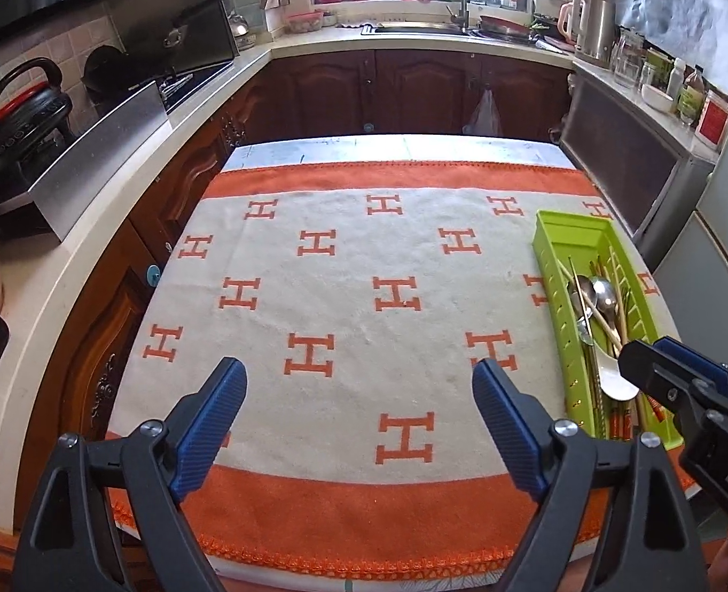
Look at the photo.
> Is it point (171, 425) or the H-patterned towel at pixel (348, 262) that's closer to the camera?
point (171, 425)
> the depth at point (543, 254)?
~34.0 cm
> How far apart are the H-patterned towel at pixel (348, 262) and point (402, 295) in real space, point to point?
~7.6 cm
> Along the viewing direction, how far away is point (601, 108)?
~70.8 cm
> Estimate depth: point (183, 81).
~65.3 cm
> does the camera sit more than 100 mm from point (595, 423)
yes
